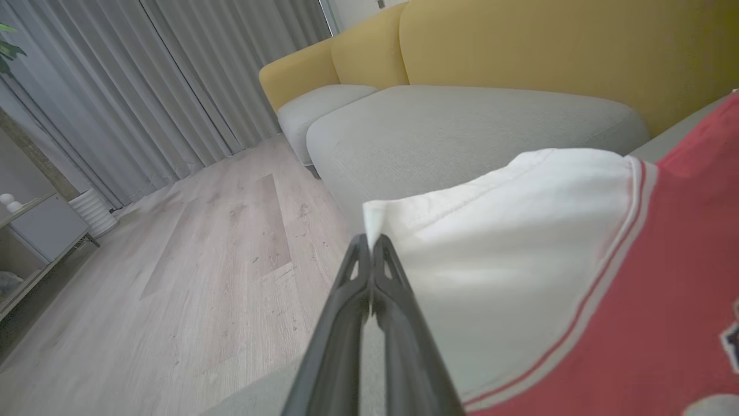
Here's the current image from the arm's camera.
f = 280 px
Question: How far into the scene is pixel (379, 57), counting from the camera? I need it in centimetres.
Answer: 153.2 cm

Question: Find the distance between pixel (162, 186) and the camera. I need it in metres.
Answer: 3.022 m

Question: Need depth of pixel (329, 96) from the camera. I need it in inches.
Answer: 68.9 in

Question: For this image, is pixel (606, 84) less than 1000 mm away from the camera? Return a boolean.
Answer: true

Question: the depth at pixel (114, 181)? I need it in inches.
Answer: 111.7 in

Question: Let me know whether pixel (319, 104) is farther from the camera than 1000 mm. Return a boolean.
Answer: true

